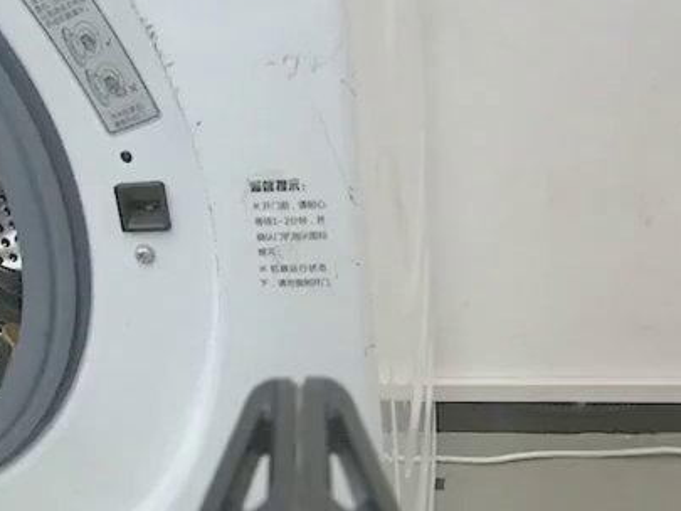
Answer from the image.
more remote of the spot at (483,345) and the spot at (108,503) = The spot at (483,345).
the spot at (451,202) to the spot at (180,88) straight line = 0.570m.
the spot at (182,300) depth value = 0.389m.
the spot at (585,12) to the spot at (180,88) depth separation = 0.473m.
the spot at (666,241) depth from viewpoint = 0.862m.
